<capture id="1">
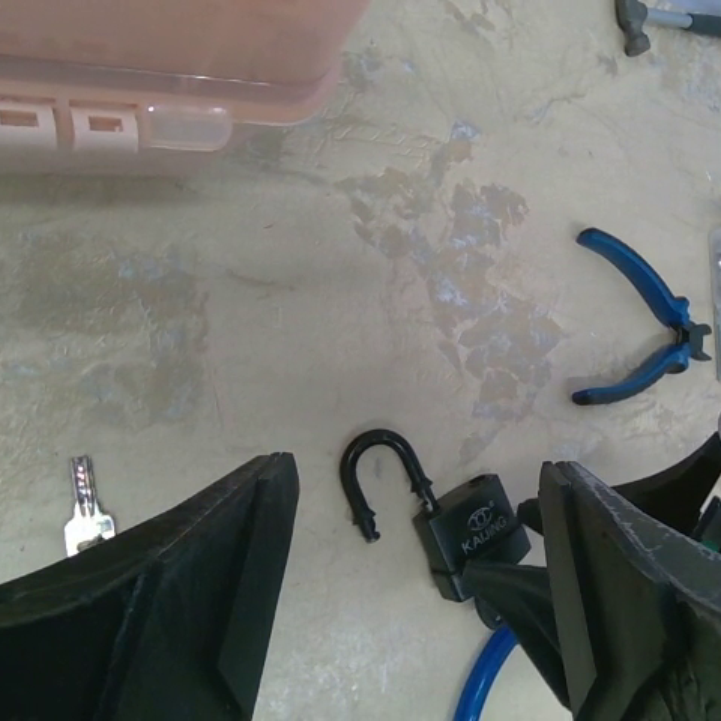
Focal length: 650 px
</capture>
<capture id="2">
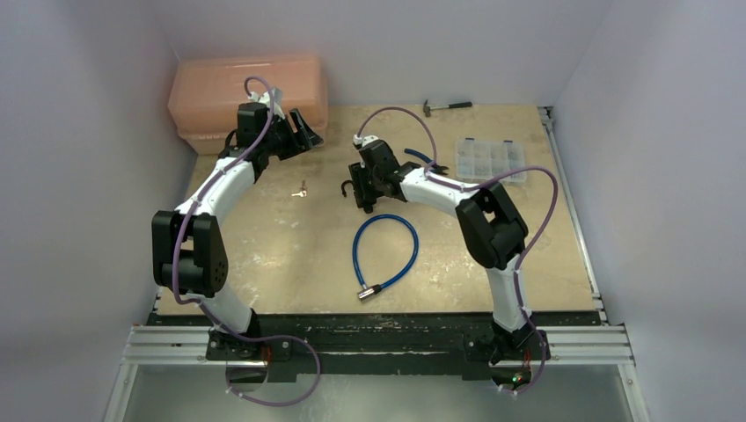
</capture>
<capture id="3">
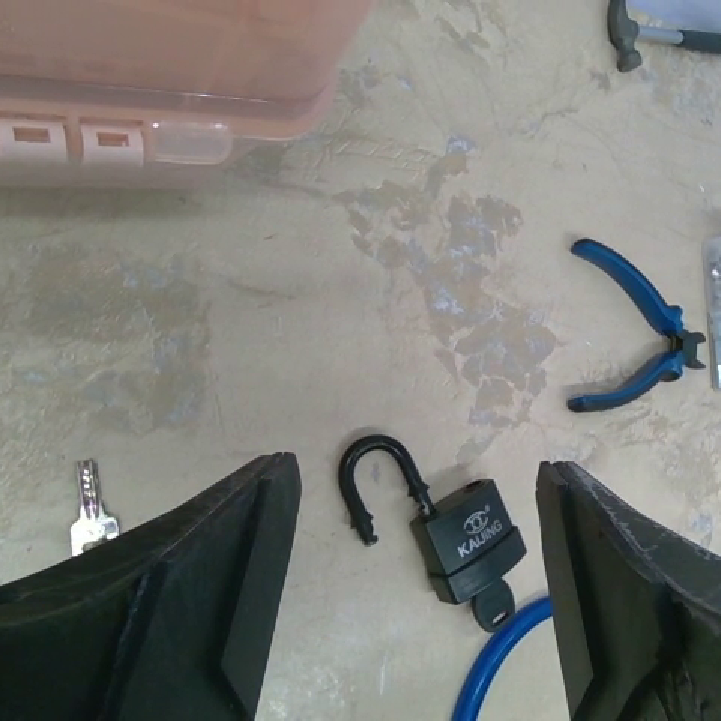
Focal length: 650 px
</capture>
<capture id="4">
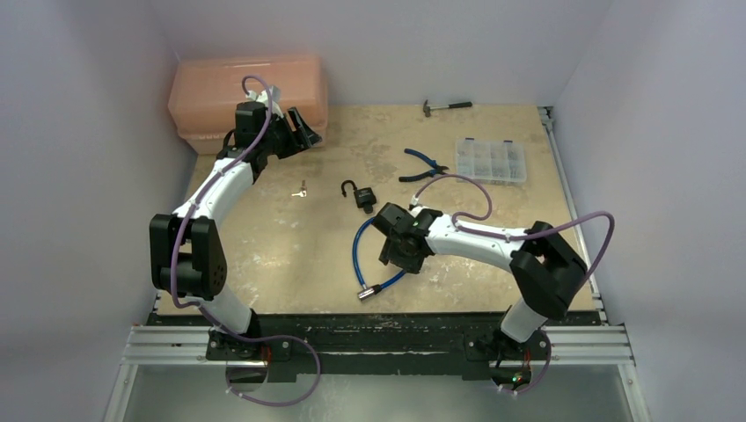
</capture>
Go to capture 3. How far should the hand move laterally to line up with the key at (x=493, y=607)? right by 3.2 cm
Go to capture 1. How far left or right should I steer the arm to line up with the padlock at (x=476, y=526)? right by 2.1 cm
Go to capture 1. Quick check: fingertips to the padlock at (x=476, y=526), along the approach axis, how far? 8.4 cm
